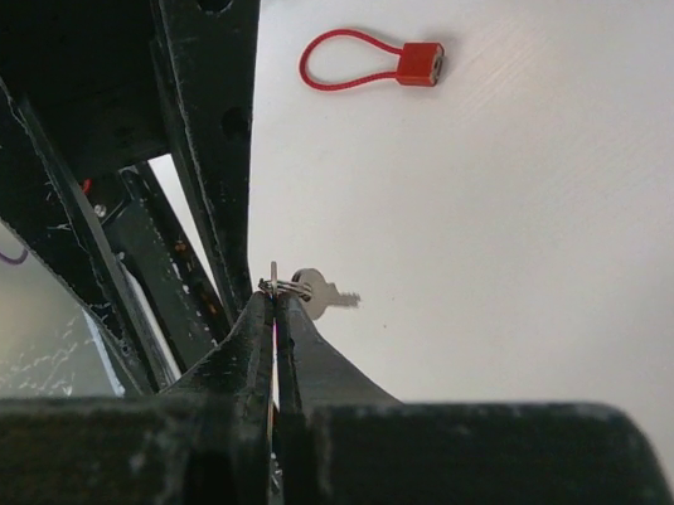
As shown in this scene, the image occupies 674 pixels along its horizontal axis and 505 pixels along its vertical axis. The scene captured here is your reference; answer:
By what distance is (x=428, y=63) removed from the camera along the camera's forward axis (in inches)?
17.46

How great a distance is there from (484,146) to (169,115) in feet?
1.09

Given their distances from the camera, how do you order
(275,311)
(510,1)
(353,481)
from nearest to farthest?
(353,481), (275,311), (510,1)

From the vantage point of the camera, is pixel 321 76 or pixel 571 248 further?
pixel 321 76

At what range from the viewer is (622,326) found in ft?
1.21

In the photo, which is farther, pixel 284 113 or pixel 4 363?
pixel 4 363

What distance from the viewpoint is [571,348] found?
0.38m

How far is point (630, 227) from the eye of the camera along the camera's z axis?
1.239ft

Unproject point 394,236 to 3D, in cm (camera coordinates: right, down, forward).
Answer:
(4.5, -1.3, 44.5)

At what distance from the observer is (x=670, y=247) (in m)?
0.37

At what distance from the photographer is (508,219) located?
1.348 feet

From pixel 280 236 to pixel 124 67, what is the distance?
36.6 cm

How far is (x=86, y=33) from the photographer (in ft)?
0.36

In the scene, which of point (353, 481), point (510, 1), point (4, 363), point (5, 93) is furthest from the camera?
point (4, 363)

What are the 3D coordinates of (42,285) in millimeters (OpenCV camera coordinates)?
(-353, 40, 615)

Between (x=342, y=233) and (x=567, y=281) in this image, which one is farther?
(x=342, y=233)

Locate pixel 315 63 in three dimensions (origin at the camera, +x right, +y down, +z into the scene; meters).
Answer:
(-0.021, -0.181, 0.514)

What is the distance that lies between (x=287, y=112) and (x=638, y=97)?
28.4 centimetres

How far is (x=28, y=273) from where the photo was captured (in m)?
0.63

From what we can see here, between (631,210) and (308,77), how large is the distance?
0.29 meters

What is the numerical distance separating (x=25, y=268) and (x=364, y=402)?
0.69m

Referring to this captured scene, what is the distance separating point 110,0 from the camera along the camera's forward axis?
0.11 meters
